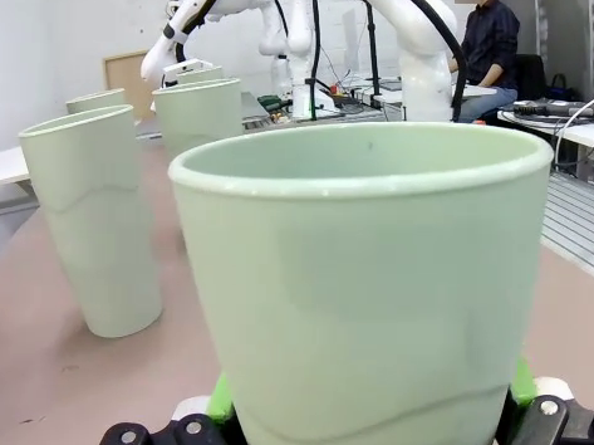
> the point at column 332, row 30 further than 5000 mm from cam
no
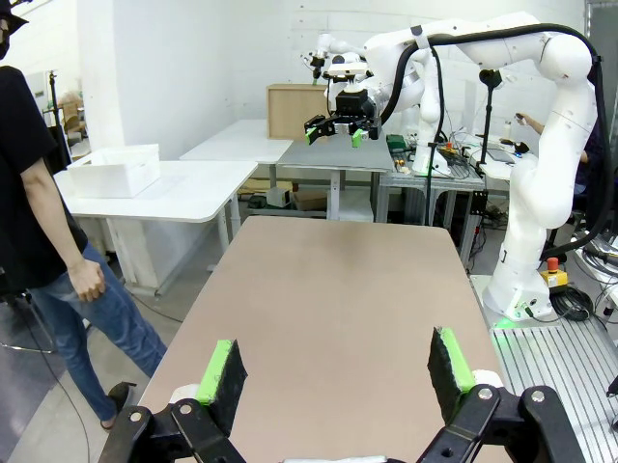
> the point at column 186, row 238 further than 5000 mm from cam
no
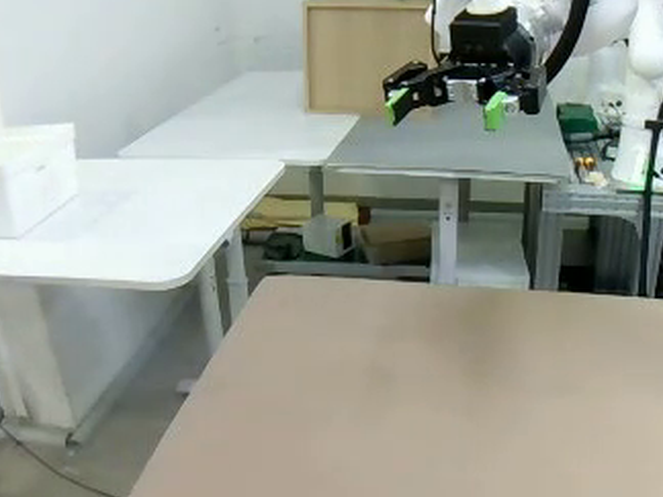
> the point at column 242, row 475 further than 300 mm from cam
yes
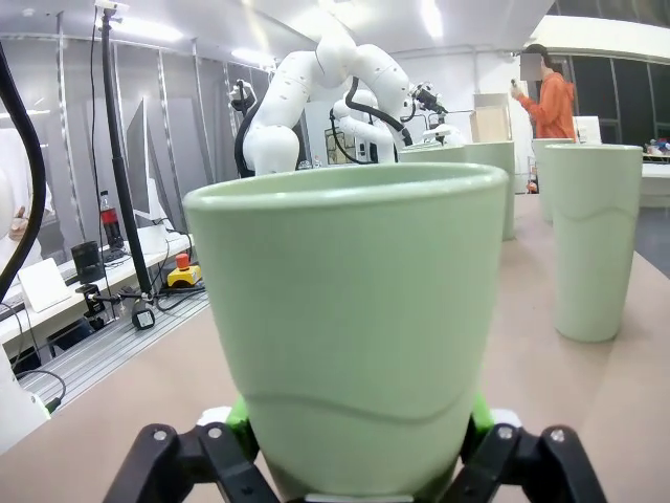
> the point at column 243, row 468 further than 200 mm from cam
no
